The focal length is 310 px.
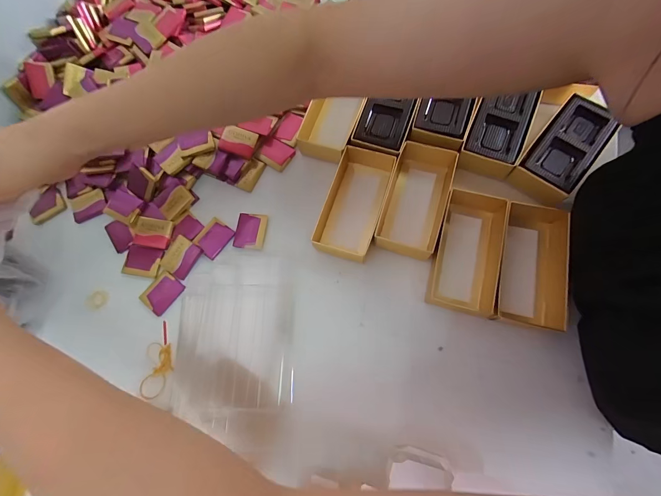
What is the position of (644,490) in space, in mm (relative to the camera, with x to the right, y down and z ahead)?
(249, 193, 245)

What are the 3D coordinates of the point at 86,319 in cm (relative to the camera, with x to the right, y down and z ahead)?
(-25.6, 7.5, 32.3)

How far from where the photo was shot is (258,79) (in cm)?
25.9

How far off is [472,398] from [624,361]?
132mm

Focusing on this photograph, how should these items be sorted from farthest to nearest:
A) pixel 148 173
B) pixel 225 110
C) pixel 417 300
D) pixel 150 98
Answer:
pixel 148 173 → pixel 417 300 → pixel 225 110 → pixel 150 98

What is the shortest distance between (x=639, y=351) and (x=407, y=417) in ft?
0.683

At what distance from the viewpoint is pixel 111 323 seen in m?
0.321

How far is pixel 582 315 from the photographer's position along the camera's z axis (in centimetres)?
28.9

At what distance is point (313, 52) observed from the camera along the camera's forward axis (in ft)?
0.806

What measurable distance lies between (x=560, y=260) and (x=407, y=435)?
0.749 ft

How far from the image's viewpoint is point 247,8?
1.357 ft

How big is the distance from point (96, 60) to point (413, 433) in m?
0.544

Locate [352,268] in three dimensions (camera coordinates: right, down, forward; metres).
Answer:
(0.023, 0.021, 0.323)

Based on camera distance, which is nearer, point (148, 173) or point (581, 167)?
point (581, 167)

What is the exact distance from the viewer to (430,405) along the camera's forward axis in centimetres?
28.4

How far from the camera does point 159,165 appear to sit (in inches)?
13.87

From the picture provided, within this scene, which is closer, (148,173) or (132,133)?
(132,133)

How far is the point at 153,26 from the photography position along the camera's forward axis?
38.4cm

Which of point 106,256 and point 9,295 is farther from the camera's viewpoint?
point 106,256

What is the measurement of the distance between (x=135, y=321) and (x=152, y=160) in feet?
0.585

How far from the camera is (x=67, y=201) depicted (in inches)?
14.45

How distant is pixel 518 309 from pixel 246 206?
0.303 meters

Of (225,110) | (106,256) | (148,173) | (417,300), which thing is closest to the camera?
(225,110)
